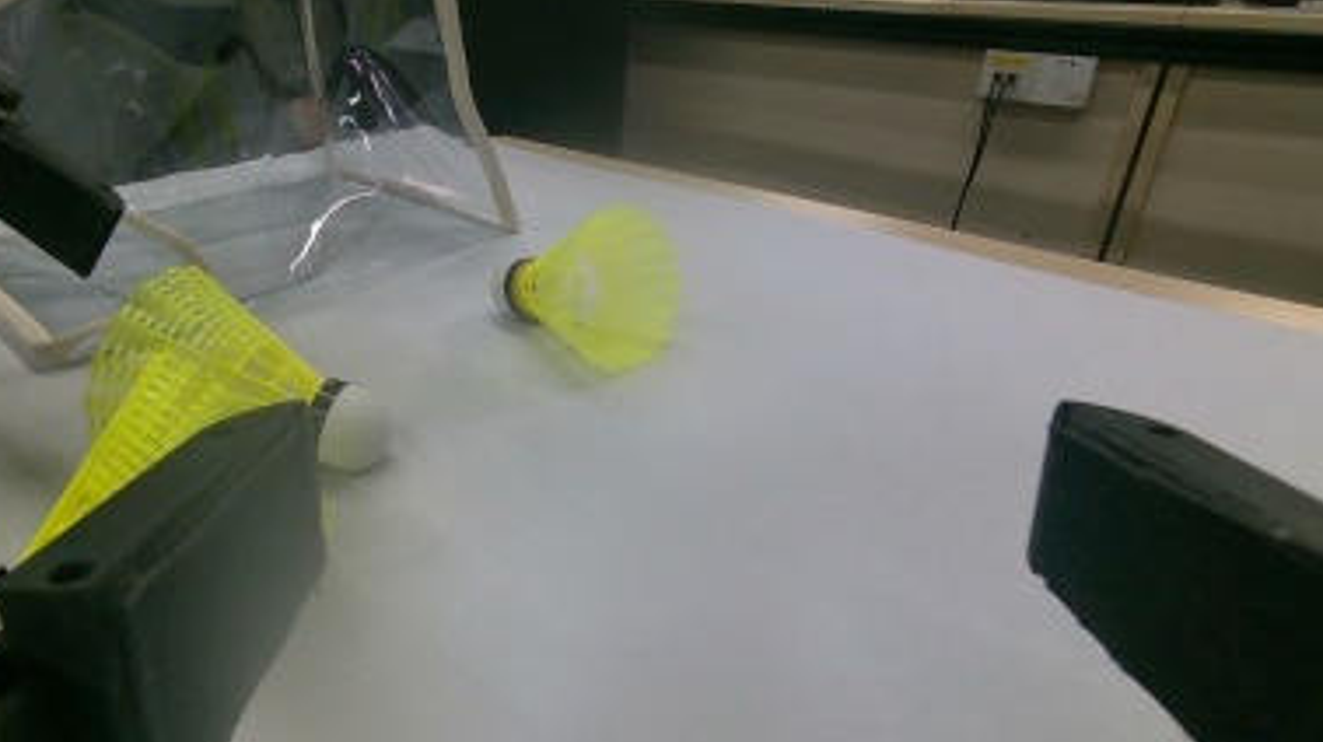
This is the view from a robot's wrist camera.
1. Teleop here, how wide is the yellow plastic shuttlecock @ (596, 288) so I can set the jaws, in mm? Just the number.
58
